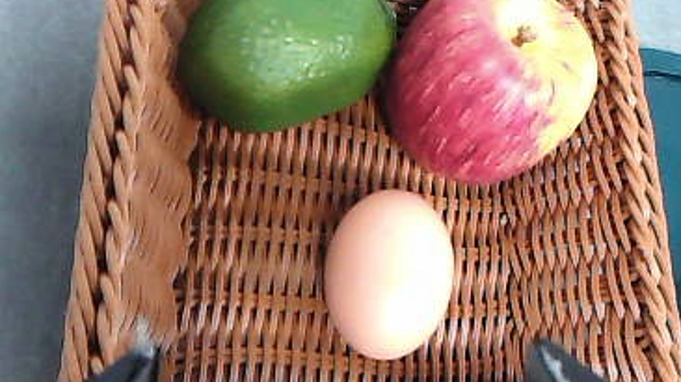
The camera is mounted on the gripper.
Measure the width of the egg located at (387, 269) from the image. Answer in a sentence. The width across the egg located at (387, 269) works out to 4.3 cm.
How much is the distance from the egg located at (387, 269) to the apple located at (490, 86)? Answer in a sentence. Between the egg located at (387, 269) and the apple located at (490, 86), the distance is 6.9 cm.
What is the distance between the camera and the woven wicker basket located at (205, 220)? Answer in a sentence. In this image, the depth of the woven wicker basket located at (205, 220) is roughly 29.9 cm.
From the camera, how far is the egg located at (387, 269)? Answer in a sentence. The z-distance from the camera to the egg located at (387, 269) is 27.7 cm.
